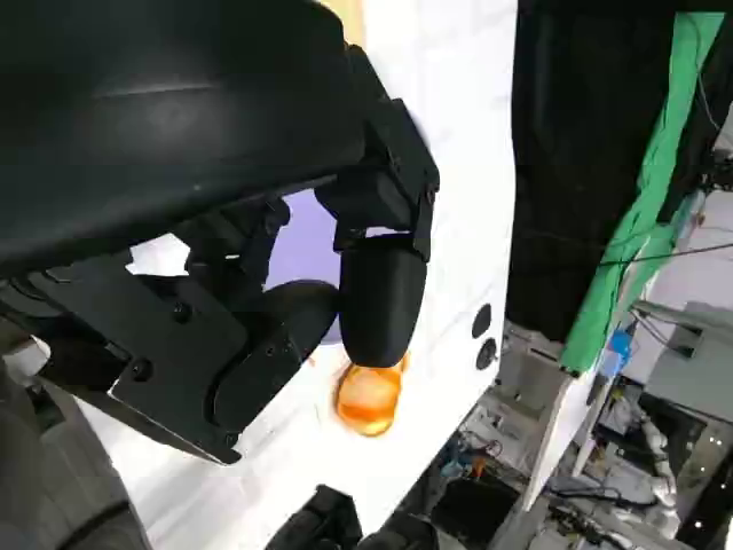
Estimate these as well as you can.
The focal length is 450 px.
<question>distance from the green cloth at x=641, y=194 to the orange toy at x=370, y=398? Answer in millimeters. Leave out the unit.</question>
<answer>697</answer>
<question>For this image, determine the depth of the green cloth at x=641, y=194. Answer in millimeters. Leave out the unit.</question>
<answer>835</answer>
<question>how much further is the spot at x=588, y=366 than the spot at x=432, y=391 from the cam
Answer in millimeters. Leave out the unit.</question>
<answer>413</answer>
<question>Is the distance from the camera to the orange toy at x=370, y=398 smaller than the distance from the camera to the spot at x=707, y=354? True or false?</question>
<answer>true</answer>
<question>Is the spot at x=560, y=132 further back in the scene than the spot at x=660, y=359? True or false?</question>
<answer>false</answer>
<question>Can you tell how far the spot at x=695, y=290 is from the camera? Answer in millimeters. Leave out the unit.</question>
<answer>1807</answer>
<question>What's the distance from my viewpoint to the spot at x=707, y=340? Answer in millimeters. Leave out the unit.</question>
<answer>1345</answer>
